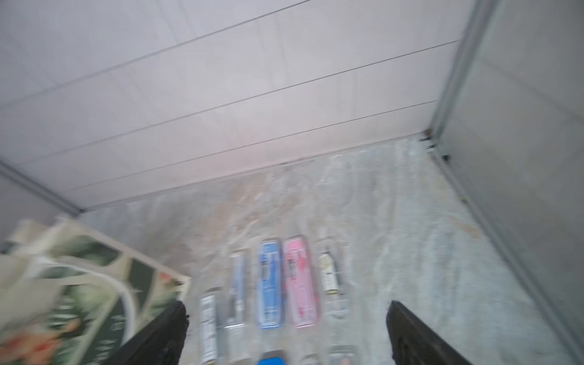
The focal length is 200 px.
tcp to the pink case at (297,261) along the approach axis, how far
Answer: Around 24.6 cm forward.
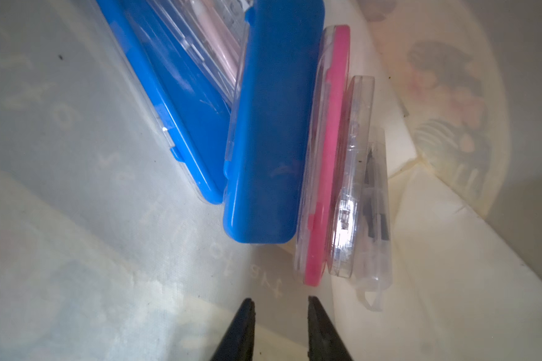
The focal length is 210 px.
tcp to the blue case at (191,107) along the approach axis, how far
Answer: Around 6.9 cm forward.
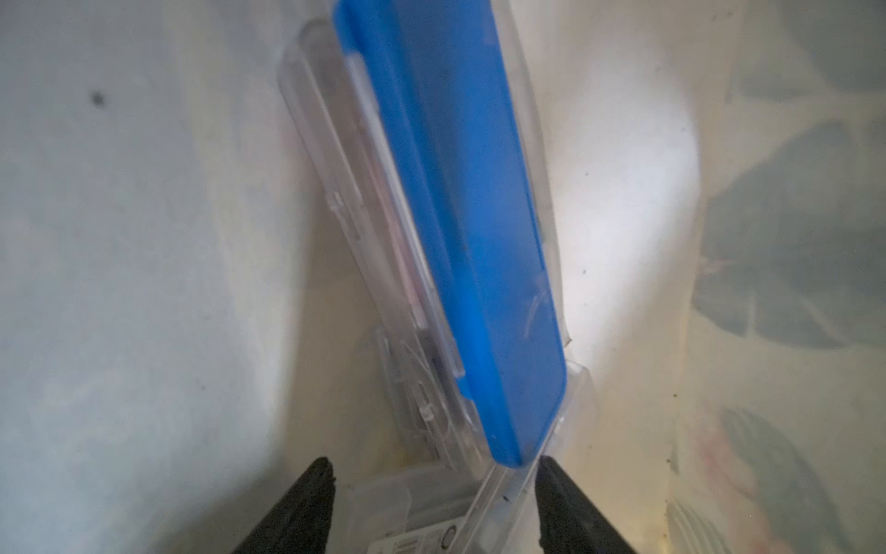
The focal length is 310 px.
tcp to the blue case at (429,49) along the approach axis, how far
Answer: Around 2.8 cm forward.
